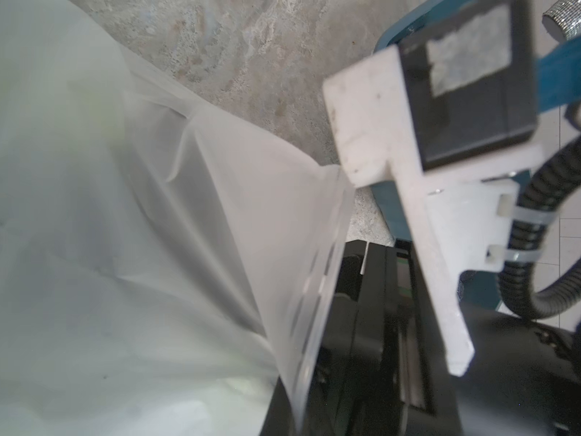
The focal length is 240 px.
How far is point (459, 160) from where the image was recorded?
6.1 cm

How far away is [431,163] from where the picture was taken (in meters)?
0.063

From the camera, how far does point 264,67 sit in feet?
0.755

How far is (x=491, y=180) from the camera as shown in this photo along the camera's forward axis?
68mm

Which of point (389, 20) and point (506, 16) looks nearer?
point (506, 16)

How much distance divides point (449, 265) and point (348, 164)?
41 mm

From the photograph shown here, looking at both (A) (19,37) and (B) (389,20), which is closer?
(A) (19,37)

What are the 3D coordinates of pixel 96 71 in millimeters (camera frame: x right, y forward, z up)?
(-130, 174, 93)

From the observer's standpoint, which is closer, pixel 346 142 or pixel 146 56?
pixel 346 142

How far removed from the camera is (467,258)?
0.257ft

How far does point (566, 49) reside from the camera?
0.197ft

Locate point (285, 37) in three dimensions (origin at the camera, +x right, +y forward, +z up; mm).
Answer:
(-4, 240, 161)

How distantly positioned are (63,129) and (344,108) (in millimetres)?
191

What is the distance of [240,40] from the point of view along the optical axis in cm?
22.0

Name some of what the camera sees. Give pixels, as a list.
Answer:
- zip-top bag (150, 245)

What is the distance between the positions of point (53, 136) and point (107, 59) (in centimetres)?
6.0

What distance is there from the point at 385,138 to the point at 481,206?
0.037 metres

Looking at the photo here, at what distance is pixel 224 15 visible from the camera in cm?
21.3
